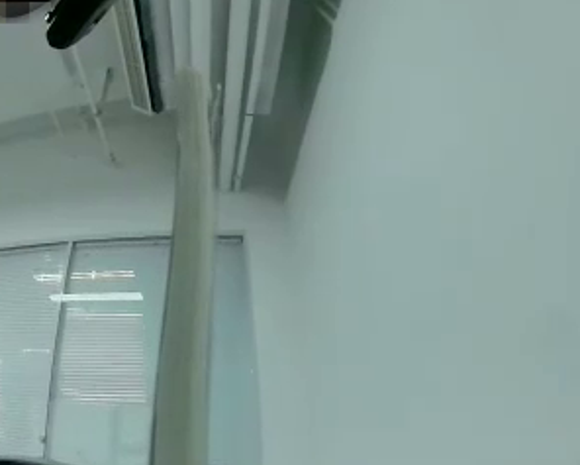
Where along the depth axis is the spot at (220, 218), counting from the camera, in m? 1.964 m from the camera.
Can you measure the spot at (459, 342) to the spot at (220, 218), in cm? 160.3 cm or so.
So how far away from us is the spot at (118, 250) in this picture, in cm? 166.8 cm from the camera.
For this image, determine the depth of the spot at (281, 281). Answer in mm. About 1760 mm from the camera.
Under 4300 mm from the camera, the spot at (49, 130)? Yes.
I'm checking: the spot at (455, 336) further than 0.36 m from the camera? Yes.
